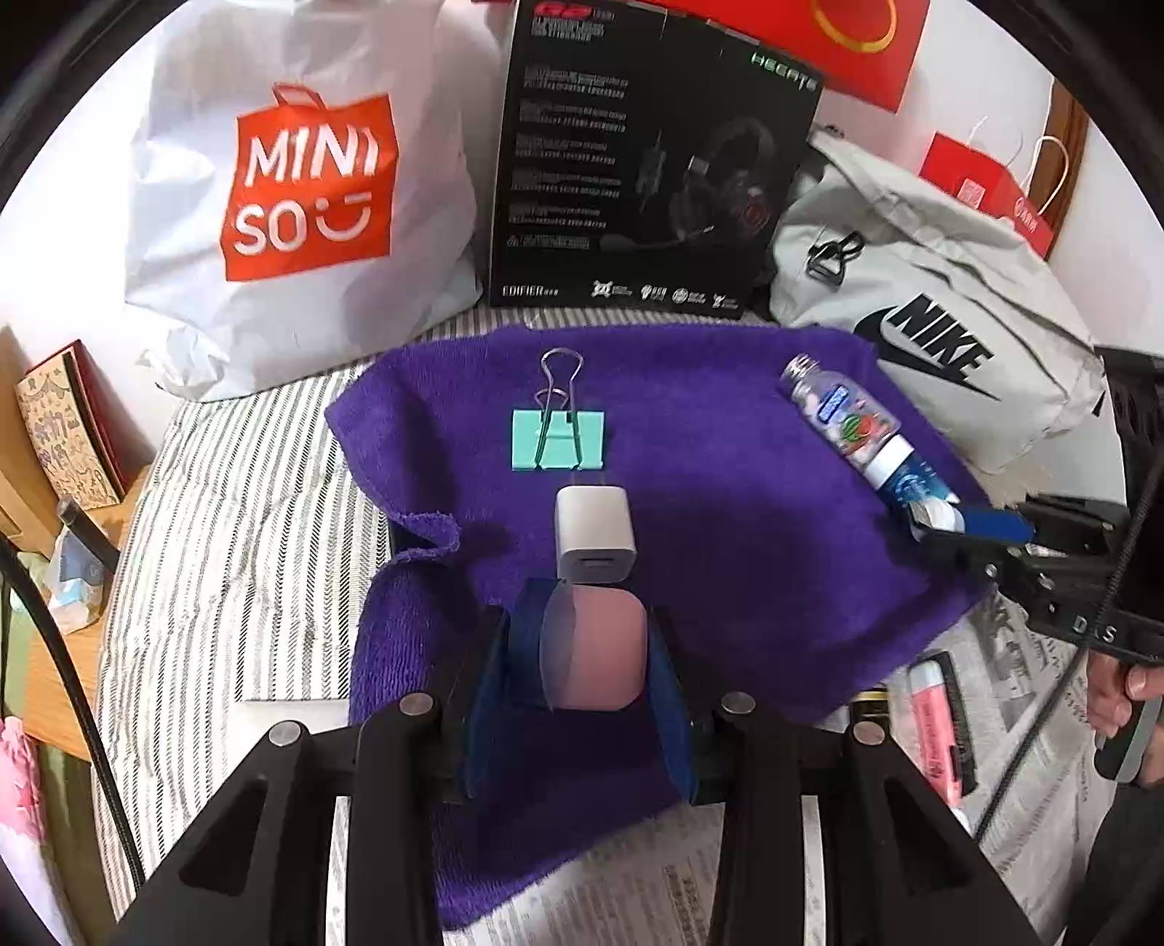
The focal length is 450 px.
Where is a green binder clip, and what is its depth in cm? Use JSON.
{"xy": [556, 438], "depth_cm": 19.9}
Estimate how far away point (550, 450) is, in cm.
20.0
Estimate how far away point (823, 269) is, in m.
0.279
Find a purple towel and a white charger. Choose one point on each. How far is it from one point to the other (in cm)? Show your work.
Purple towel: pixel (727, 523), depth: about 20.0 cm
White charger: pixel (592, 541), depth: about 15.6 cm
Gap across the image: about 6.5 cm
Depth gap = 20.0 - 15.6 = 4.4 cm
Distance = sqrt(gap across the image^2 + depth gap^2) = sqrt(6.5^2 + 4.4^2) = 7.8 cm
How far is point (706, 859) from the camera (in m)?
0.116
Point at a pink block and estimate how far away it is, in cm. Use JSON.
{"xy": [599, 648], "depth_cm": 10.7}
